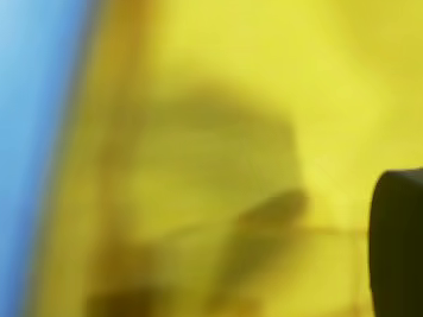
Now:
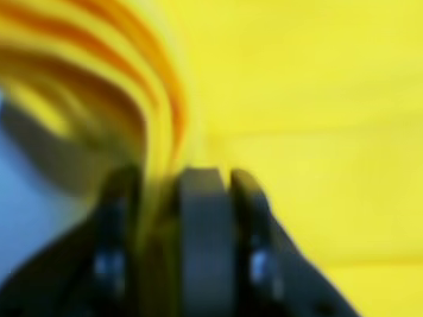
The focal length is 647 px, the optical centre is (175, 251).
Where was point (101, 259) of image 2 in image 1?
on the gripper
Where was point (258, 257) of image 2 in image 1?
on the gripper
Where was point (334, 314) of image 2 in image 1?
on the gripper
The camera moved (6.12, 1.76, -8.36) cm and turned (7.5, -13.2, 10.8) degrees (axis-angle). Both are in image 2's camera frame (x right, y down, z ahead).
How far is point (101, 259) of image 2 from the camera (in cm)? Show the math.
In image 1: it moves with the camera, so can't triangulate
Depth by eye ≈ 9.3 cm
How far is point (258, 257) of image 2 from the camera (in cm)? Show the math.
In image 1: it moves with the camera, so can't triangulate
Depth by eye ≈ 9.2 cm
